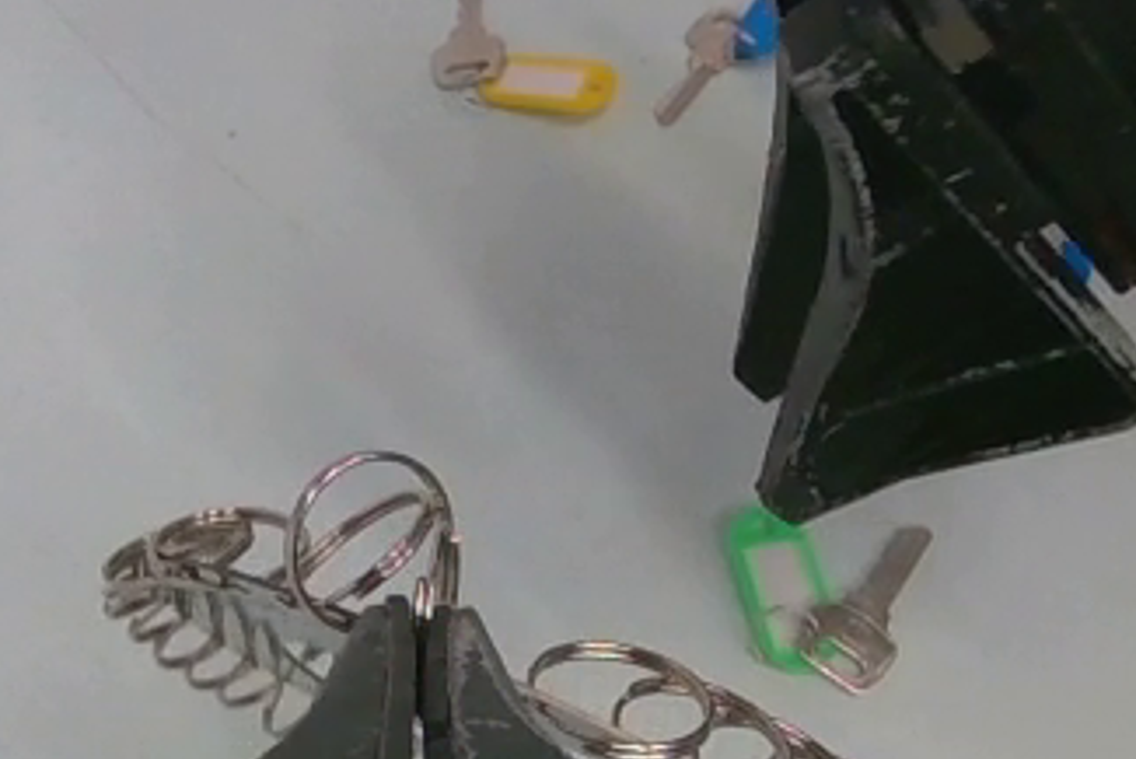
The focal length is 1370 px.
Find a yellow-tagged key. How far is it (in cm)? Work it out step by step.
Position in the image: (536, 82)
Edge pixels: (495, 77), (613, 92)
Apparent size = √((613 - 495)² + (92 - 77)²) = 119 px
Actual size ≈ 4.0 cm
Depth = focal length · actual size / apparent size = 1370 · 4.0 / 119 = 46.1 cm
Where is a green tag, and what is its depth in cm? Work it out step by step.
Position in the image: (777, 568)
Edge pixels: (739, 600), (822, 575)
Apparent size = √((822 - 739)² + (600 - 575)²) = 87 px
Actual size ≈ 2.4 cm
Depth = focal length · actual size / apparent size = 1370 · 2.4 / 87 = 37.8 cm
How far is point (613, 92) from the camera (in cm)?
44.8
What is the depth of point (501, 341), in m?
0.416
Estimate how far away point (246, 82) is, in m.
0.475
